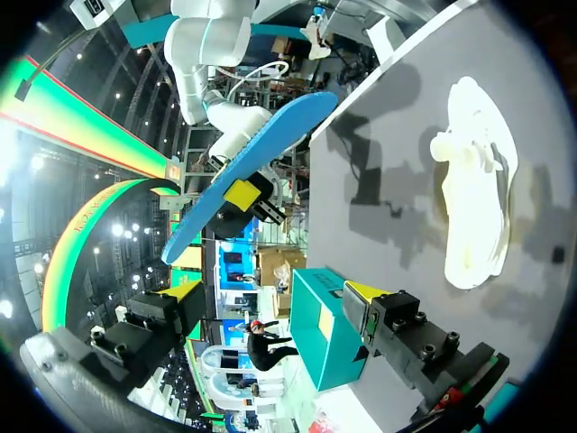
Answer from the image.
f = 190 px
[request] Tell me the distance between the camera and the surface at (x=358, y=191).
[reply] 0.546 m
[request] Is the surface at (x=326, y=136) farther from the camera than the surface at (x=251, y=162)? (Y/N)
[reply] Y
[request] How much distance separates the camera from the surface at (x=187, y=196)?
[reply] 2.130 m
[request] Give the depth of the surface at (x=254, y=159) relative to the camera.
[reply] 0.160 m
[request] Checking: how far is the surface at (x=216, y=245) from the surface at (x=254, y=159)?
[reply] 6.688 m
[request] Check whether the surface at (x=339, y=148) lies at a greater depth than the surface at (x=216, y=245). (Y/N)
[reply] N
